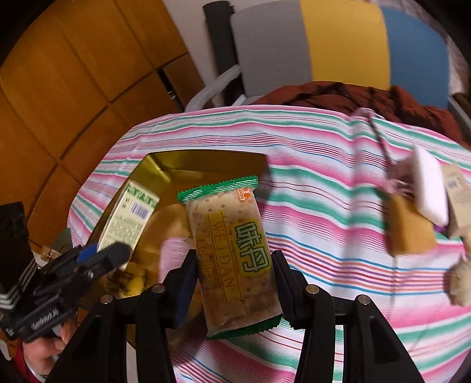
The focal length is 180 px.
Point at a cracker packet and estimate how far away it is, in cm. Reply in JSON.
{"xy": [241, 303], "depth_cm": 9.0}
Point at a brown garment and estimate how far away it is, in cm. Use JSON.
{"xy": [346, 101], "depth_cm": 41.7}
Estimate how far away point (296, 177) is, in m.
0.24
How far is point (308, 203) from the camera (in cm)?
21.3
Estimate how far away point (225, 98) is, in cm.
101.8
